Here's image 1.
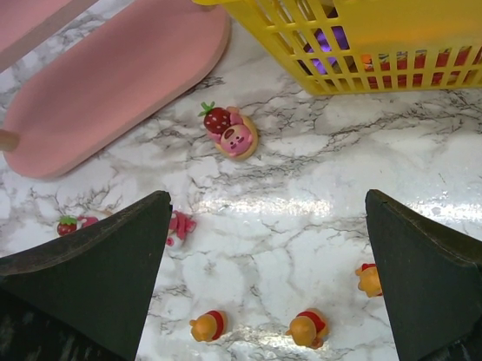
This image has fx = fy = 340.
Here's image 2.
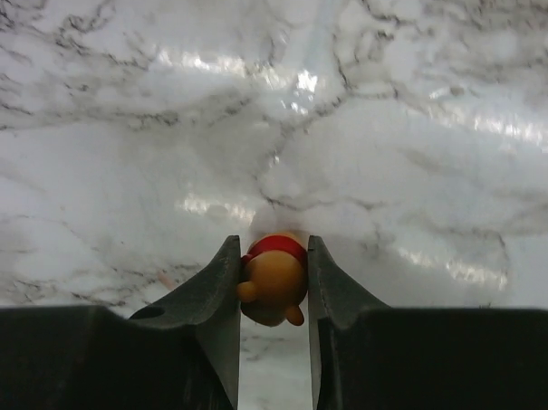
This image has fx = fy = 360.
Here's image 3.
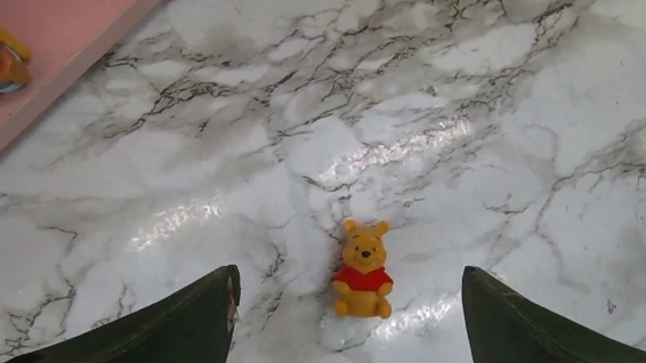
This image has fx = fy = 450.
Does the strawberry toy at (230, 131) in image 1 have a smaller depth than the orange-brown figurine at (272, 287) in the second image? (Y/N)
N
